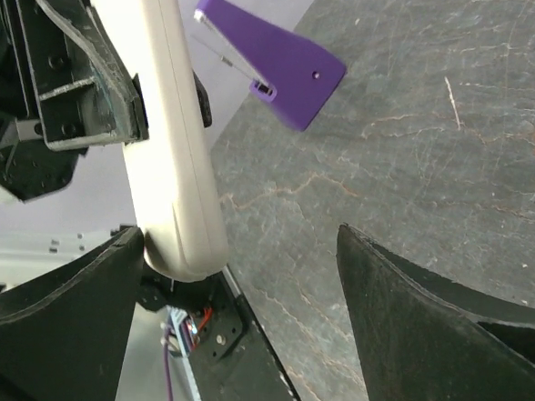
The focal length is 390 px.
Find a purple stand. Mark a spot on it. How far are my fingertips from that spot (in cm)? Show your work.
Where the fingertips would meet: pixel (239, 234), depth ≈ 14.9 cm
Purple stand: pixel (302, 70), depth ≈ 50.3 cm
Ahead = object depth − fingertip depth = 50.3 − 14.9 = 35.4 cm
Right of the fingertips ≈ 7.8 cm
Down from the fingertips ≈ -16.9 cm
Total distance = √(ahead² + right² + down²) = √(35.4² + 7.8² + (-16.9)²) = 40.0 cm
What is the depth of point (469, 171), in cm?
34.1
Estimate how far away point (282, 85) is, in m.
0.50
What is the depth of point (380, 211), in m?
0.39
